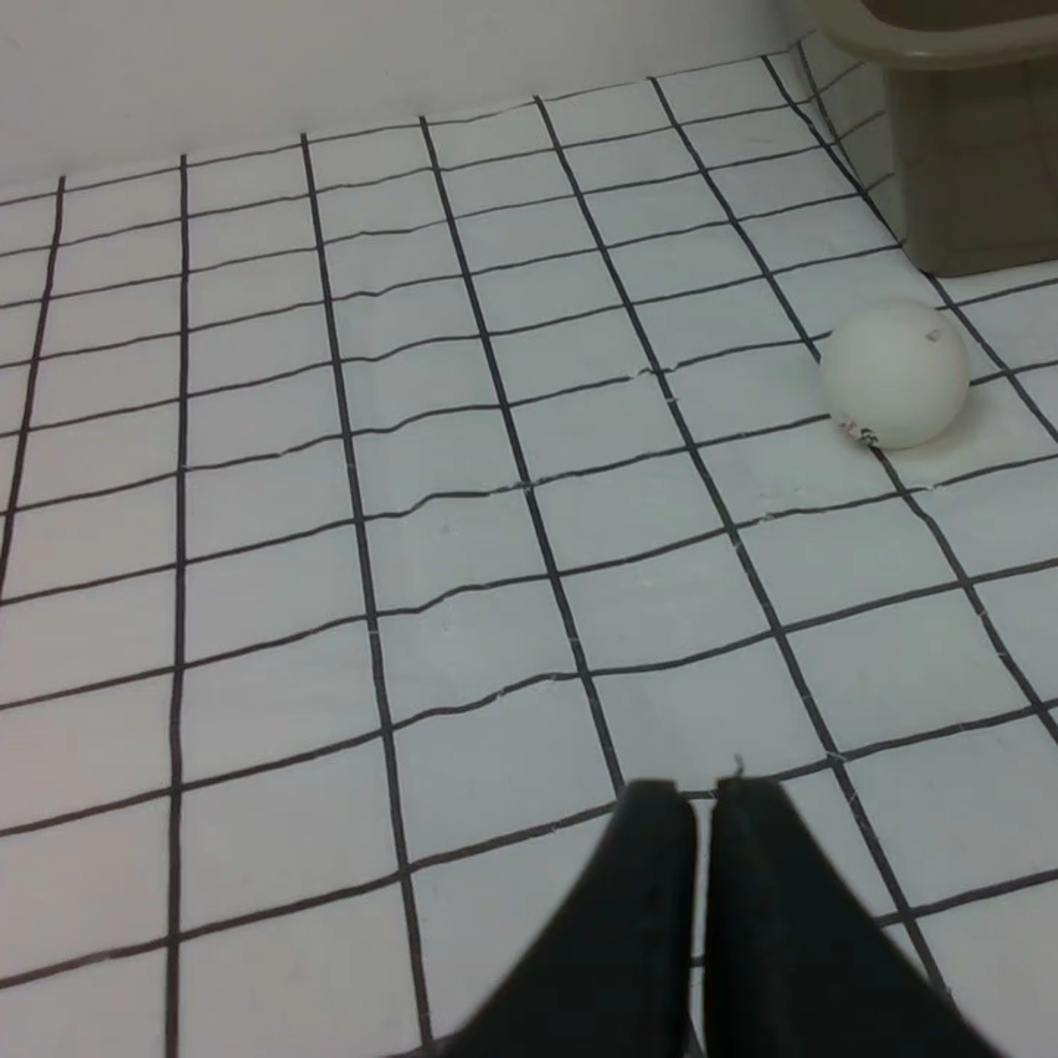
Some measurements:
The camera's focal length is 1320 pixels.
Estimate the ball's real width, not how big it looks in the image. Use inches. Reply in plain English.
The real-world width of the ball is close to 1.5 inches.
